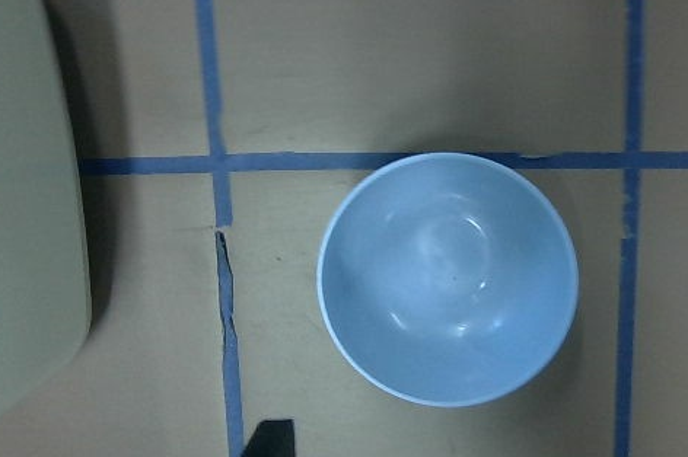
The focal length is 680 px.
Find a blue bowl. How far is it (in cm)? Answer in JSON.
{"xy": [446, 277], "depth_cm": 40.6}
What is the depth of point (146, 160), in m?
0.398
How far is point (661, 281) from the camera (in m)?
0.409
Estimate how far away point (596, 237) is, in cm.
40.6
